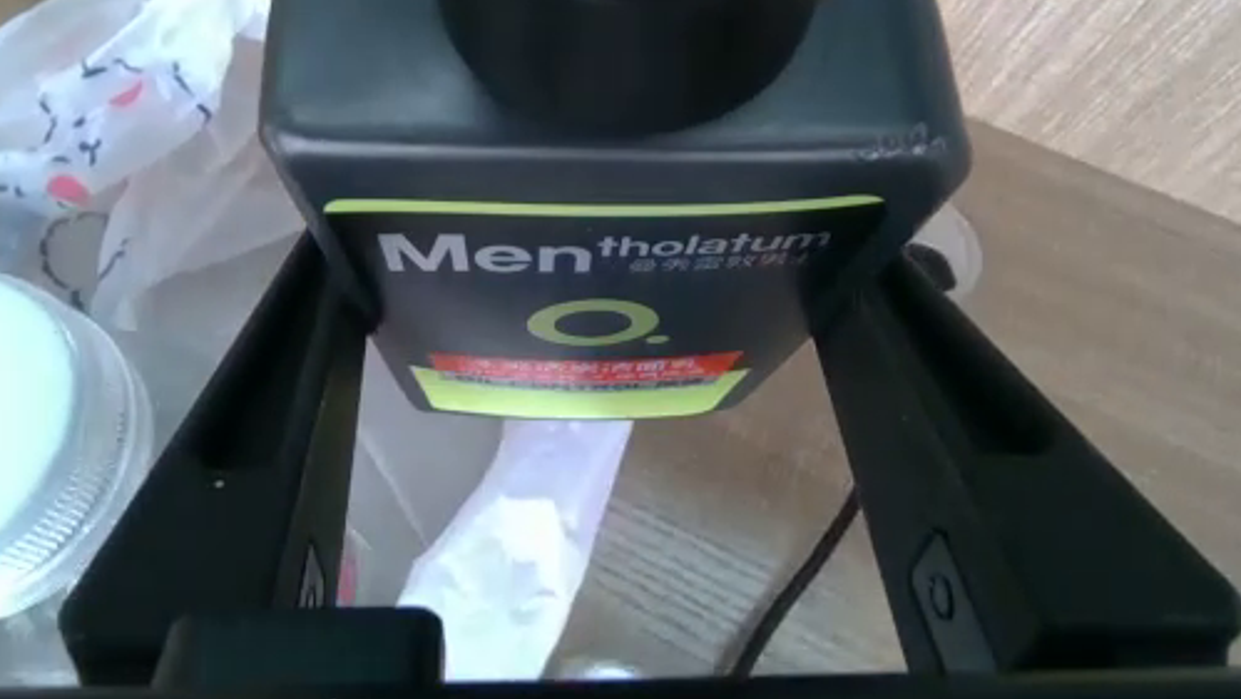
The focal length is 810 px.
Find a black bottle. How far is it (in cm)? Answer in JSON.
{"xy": [610, 115], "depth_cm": 6.9}
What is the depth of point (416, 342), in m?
0.114
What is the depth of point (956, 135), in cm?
7.2
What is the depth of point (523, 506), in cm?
17.2
